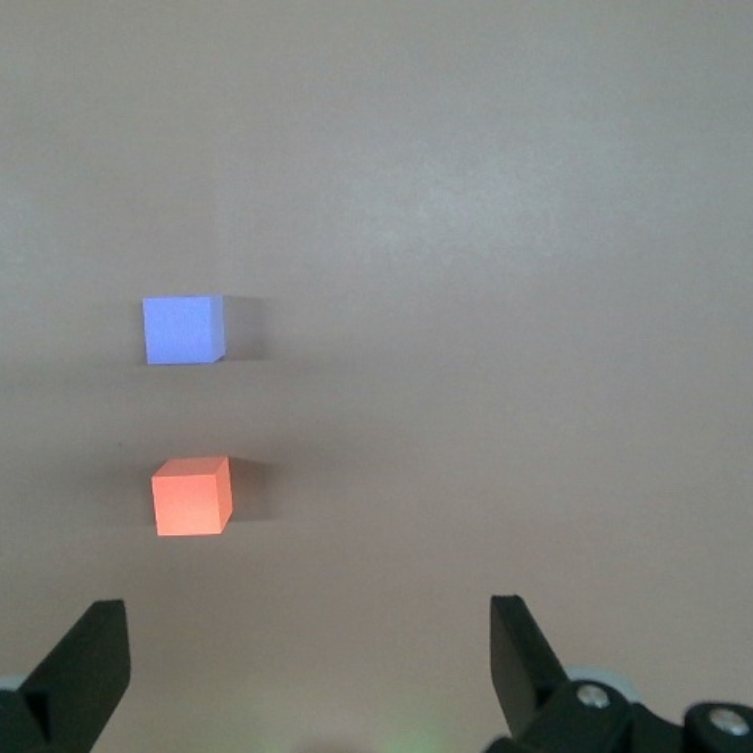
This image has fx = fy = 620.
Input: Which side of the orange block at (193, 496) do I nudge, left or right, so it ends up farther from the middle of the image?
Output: Right
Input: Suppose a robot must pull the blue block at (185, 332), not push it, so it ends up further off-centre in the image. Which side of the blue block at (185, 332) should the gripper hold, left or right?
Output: Left
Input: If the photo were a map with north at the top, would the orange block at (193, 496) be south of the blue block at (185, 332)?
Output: Yes
